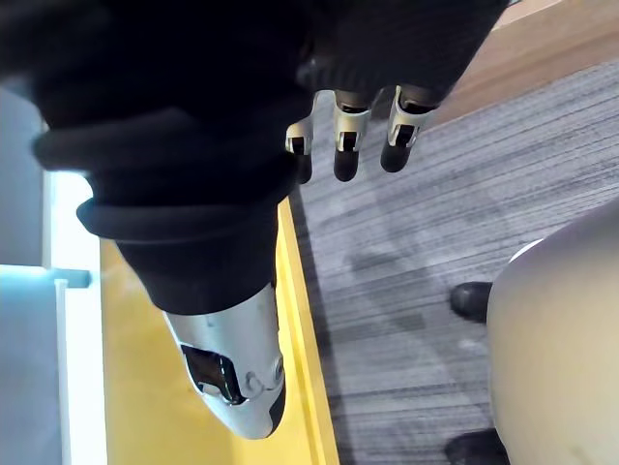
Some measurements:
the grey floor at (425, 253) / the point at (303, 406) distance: 37 cm.
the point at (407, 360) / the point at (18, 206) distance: 112 cm.
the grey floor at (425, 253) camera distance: 60 cm.
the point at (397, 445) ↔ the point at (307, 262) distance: 41 cm.
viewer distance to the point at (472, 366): 53 cm.
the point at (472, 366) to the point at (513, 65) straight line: 54 cm.
